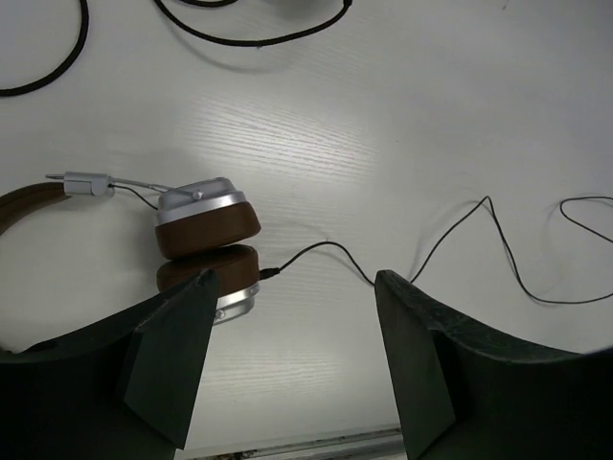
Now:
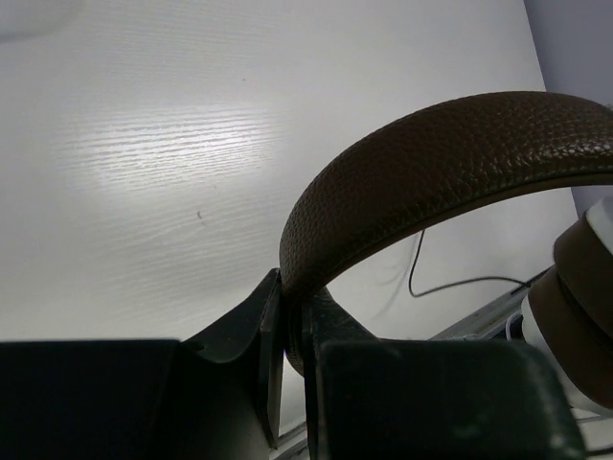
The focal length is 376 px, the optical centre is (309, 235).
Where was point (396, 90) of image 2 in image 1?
[521, 182]
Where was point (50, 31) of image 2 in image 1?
[275, 71]
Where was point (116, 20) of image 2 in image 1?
[321, 72]
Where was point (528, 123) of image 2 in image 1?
moved
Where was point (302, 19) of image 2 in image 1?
[461, 101]
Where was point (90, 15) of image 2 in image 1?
[305, 65]
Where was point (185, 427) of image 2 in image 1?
on the gripper
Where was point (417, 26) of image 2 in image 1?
[561, 128]
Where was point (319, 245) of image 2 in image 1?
moved
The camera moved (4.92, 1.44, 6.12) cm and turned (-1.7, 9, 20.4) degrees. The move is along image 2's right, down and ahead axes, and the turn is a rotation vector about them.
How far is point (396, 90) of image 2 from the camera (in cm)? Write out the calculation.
Same point in image 1: (521, 182)
Lens distortion: small
With the camera's turn undone = (521, 182) rotated by (1.7, -9, -20.4) degrees = (420, 118)
Parallax in y = 118 - 90 = 28 px
Pixels from centre = 118 - 235 = -117 px
Depth = (focal length × move down - pixels from centre × move ahead) / parallax = (376 × 1.44 - (-117) × 6.12) / 28 = (541.44 - (-716.04)) / 28 = 1257.48 / 28 = 44.9 cm
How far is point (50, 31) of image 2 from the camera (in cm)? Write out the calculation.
Same point in image 1: (275, 71)
Lens distortion: small
With the camera's turn undone = (275, 71) rotated by (1.7, -9, -20.4) degrees = (154, 85)
Parallax in x = 154 - 50 = 104 px
Pixels from centre = 154 - 309 = -155 px
Depth = (focal length × move right - pixels from centre × move ahead) / parallax = (376 × 4.92 - (-155) × 6.12) / 104 = (1849.92 - (-948.6)) / 104 = 2798.52 / 104 = 26.9 cm
